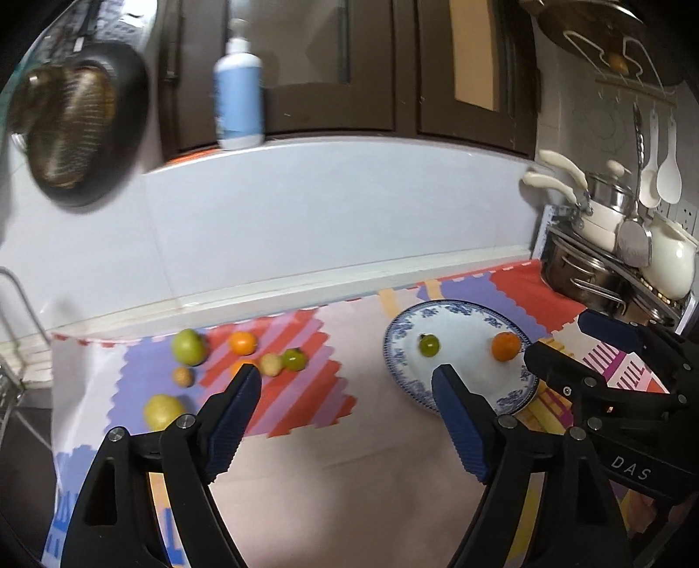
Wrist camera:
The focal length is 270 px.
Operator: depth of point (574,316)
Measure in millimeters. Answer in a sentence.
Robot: Relative to the camera, point (574,316) sits at a depth of 372 millimeters.
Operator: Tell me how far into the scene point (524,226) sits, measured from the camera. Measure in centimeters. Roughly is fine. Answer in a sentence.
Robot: Point (524,226) has a depth from the camera of 47 centimeters.
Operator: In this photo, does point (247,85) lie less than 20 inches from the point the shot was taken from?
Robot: yes
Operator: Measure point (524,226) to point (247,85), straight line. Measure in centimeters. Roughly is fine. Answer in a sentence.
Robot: A straight line from point (524,226) to point (247,85) would be 57 centimeters long.
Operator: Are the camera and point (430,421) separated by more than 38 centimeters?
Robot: no
